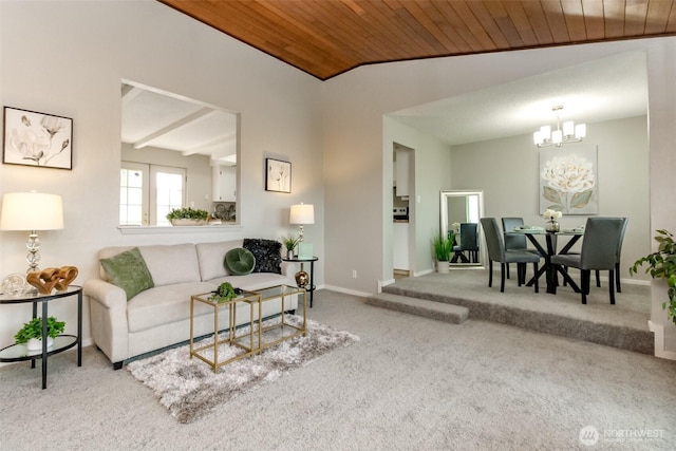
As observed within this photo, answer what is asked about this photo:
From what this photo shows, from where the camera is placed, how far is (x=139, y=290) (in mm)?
2693

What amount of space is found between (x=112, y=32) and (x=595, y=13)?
422cm

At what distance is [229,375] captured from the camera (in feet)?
7.29

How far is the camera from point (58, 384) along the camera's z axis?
2.12 meters

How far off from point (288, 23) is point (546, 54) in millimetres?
2738

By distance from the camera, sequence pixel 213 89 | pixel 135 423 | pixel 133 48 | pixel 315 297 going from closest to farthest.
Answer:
pixel 135 423 < pixel 133 48 < pixel 213 89 < pixel 315 297

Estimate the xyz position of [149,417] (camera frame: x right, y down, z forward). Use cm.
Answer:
(-106, 108, 177)

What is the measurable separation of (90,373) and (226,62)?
137 inches

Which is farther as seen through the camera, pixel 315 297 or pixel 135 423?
pixel 315 297

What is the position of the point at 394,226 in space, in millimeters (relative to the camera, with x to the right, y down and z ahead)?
(1041, 19, 5797)

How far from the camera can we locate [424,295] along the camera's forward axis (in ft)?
13.2

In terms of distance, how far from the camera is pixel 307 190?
16.1ft

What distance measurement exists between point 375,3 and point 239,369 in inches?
132

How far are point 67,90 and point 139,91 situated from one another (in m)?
1.44

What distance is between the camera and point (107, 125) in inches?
115

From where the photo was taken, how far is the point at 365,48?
4.00 metres

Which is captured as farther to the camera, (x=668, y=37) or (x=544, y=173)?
(x=544, y=173)

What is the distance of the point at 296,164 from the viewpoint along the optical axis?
4.74 m

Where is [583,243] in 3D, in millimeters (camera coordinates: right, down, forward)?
(2600, 190, 3332)

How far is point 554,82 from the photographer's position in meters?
3.44

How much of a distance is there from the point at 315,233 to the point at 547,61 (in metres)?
3.55

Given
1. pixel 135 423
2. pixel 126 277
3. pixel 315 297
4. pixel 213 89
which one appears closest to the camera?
pixel 135 423

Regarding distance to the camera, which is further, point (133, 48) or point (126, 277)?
point (133, 48)
